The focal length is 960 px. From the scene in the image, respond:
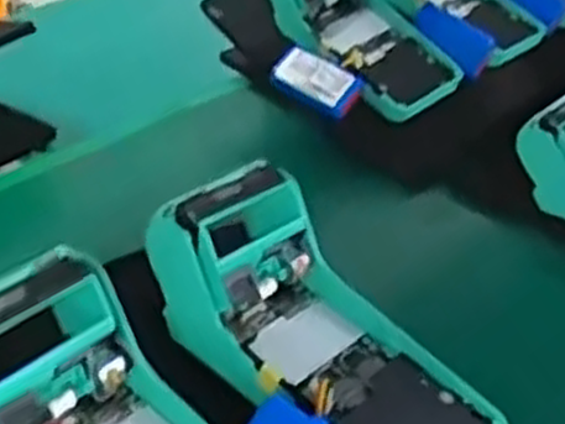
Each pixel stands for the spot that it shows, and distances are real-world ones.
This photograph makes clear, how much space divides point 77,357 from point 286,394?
0.284ft

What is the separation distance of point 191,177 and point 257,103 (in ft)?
0.29

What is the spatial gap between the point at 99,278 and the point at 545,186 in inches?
14.78

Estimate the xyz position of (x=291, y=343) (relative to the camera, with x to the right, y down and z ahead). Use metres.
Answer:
(0.004, 0.060, 0.432)

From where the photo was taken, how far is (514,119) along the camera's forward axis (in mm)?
779

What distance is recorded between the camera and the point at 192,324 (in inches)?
16.50

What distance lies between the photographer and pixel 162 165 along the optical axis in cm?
81.3

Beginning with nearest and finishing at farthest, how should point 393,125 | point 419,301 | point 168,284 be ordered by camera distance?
point 168,284
point 419,301
point 393,125

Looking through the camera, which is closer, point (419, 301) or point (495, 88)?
point (419, 301)

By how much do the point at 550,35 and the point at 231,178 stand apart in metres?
0.48

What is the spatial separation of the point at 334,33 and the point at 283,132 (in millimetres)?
93

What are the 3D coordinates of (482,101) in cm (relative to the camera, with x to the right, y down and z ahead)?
(16.2, -8.9, 77.5)

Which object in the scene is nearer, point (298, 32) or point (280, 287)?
point (280, 287)

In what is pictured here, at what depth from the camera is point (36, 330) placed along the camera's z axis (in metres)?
0.39

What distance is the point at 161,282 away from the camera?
1.392ft

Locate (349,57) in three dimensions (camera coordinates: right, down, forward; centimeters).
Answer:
(5.2, -12.0, 74.7)

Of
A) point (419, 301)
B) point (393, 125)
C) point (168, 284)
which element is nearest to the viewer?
point (168, 284)

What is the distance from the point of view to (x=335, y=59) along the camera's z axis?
75.1 centimetres

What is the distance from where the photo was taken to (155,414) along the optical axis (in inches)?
15.15

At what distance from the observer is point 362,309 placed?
0.45 meters

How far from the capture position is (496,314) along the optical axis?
63.6cm

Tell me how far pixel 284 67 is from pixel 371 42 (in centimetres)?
8.1

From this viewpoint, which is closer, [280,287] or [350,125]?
[280,287]
